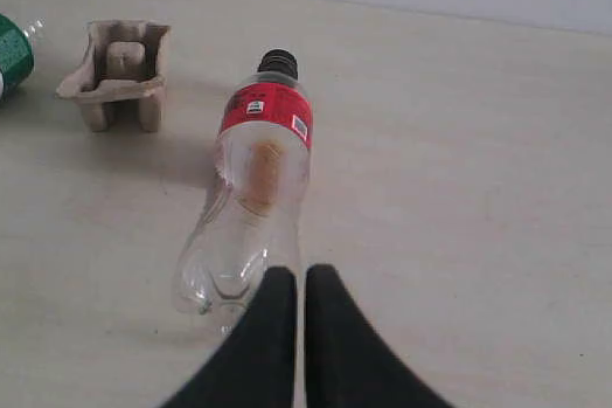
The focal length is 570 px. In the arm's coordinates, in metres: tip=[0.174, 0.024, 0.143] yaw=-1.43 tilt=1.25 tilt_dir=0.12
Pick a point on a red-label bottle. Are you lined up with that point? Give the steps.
Red-label bottle: pixel (255, 189)
Spot straight below the gripper: below the picture
Error right in the picture ≈ -0.017 m
Error up in the picture ≈ 0.192 m
Picture right, in the arm's axes = (cos(yaw), sin(yaw)) = (cos(-1.43), sin(-1.43)) = (0.140, -0.990)
Picture up, in the arm's axes = (-sin(yaw), cos(yaw)) = (0.990, 0.140)
Move = error right * picture right + error up * picture up = -0.017 * (0.140, -0.990) + 0.192 * (0.990, 0.140) = (0.188, 0.044) m
Goal = tip + move = (0.174, 0.024) + (0.188, 0.044) = (0.362, 0.068) m
Distance to move = sqrt(0.188^2 + 0.044^2) = 0.193 m
Lined up (within 0.02 m)? 0.193 >= 0.02, so no
